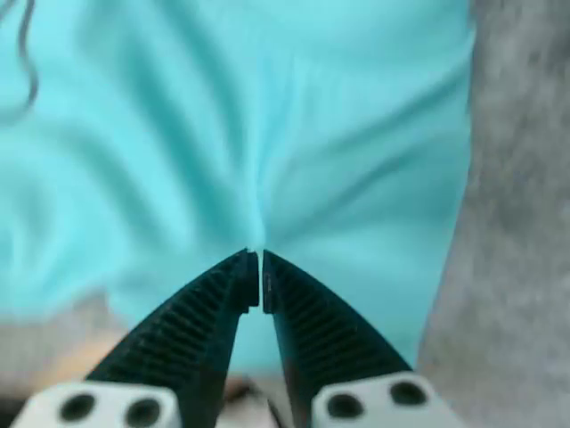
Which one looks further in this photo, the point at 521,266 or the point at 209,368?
the point at 521,266

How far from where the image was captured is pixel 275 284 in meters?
0.12

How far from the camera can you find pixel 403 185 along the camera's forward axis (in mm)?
128

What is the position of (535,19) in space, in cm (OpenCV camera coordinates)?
(6.3, -4.7, 10.0)

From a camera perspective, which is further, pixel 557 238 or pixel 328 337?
pixel 557 238

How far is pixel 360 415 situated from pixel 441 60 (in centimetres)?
8.8

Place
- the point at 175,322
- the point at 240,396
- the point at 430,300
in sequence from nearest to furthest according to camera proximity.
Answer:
the point at 175,322 < the point at 430,300 < the point at 240,396

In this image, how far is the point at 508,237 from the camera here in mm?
132

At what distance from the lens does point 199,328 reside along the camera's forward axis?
0.10m

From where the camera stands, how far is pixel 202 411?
0.09m

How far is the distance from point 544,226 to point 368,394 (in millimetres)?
91

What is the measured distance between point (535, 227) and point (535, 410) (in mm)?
97

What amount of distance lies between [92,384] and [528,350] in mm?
155

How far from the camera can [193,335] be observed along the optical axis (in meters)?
0.10

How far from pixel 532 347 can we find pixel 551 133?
87mm

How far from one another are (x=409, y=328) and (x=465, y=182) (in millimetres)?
59

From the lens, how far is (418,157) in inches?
4.84

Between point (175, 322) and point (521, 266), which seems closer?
point (175, 322)

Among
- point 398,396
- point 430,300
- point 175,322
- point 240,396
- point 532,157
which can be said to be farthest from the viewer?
point 240,396

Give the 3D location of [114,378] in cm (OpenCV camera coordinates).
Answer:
(-3.3, 3.4, 8.2)

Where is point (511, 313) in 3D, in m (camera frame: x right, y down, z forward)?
(0.084, 0.038, 0.148)

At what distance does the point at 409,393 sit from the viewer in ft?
0.26

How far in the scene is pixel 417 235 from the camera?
0.13 m
